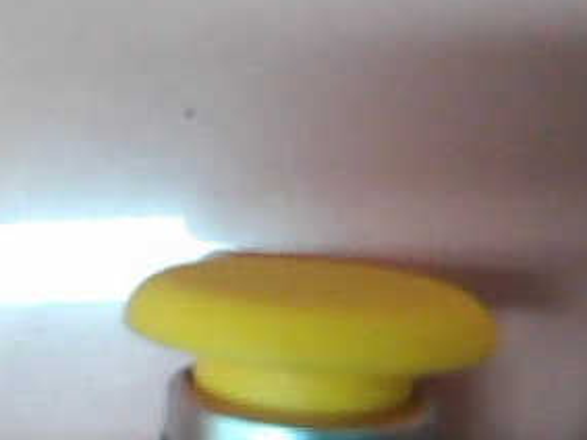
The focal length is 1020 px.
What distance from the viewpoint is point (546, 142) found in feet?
0.423

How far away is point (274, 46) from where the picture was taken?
0.130 m

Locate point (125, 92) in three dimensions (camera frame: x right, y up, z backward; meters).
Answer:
(-0.021, 0.016, -0.131)

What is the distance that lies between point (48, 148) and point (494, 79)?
57 mm

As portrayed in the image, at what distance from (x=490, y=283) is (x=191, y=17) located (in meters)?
0.050

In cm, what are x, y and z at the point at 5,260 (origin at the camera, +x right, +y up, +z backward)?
(-3.8, -0.5, -13.2)

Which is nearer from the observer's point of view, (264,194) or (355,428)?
(355,428)

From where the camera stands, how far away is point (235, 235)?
0.131 metres

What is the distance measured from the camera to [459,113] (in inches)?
5.09

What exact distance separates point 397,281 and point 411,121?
0.094ft

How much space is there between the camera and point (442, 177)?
13.0 centimetres

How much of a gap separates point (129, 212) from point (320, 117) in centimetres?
2.7

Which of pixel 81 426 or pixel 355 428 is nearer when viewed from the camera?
pixel 355 428

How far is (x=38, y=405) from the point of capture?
132 millimetres

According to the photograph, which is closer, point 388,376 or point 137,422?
point 388,376

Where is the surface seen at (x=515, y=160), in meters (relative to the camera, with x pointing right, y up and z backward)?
(0.028, 0.007, -0.129)

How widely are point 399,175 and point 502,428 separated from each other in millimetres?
35

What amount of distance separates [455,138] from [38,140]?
0.174 ft

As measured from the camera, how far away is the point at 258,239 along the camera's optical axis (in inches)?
5.15

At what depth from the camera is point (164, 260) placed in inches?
5.14

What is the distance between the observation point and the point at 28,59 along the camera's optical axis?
0.131 meters
